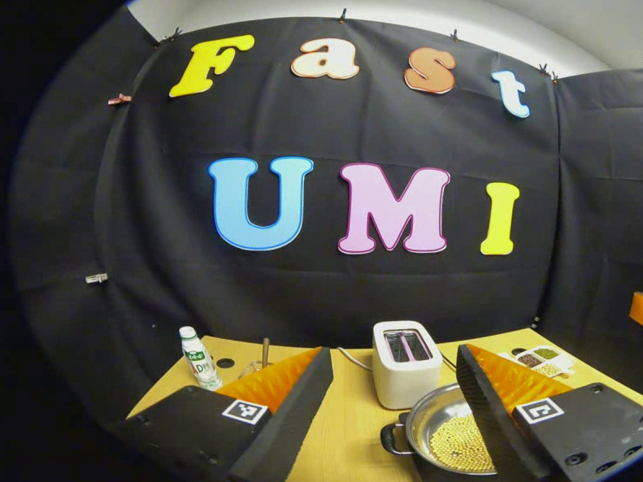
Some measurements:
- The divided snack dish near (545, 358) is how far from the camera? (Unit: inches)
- I'd estimate 16.9in.
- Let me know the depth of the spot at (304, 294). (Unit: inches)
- About 32.3in.
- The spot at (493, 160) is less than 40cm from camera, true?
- no
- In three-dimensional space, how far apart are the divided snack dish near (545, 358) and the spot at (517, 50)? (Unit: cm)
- roughly 149.1cm
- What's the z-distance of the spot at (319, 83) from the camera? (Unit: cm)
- It's 72.5cm away.
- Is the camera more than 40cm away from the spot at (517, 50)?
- yes
